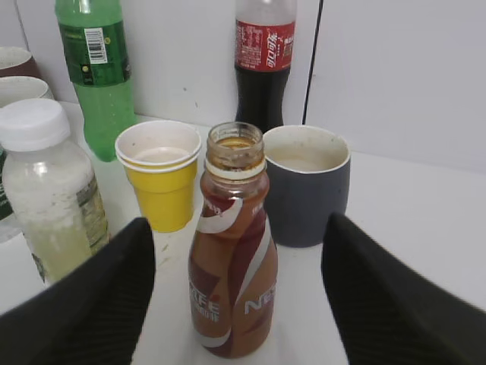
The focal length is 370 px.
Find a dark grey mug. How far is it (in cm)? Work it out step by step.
Position in the image: (307, 157)
Edges: (307, 126), (307, 246)
Size in the image = 246 - 126 = 120 px
Physical size ~ 10.6 cm
Depth = focal length * physical size / size in the image = 370 * 10.6 / 120 = 32.7 cm
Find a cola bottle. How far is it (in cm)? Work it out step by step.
Position in the image: (266, 22)
Edges: (235, 64), (289, 66)
Size in the image = sqrt((289 - 235)**2 + (66 - 64)**2) = 54 px
Physical size ~ 5.4 cm
Depth = focal length * physical size / size in the image = 370 * 5.4 / 54 = 37.0 cm
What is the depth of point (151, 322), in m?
0.268
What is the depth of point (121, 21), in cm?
35.5
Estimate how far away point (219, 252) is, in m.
0.198
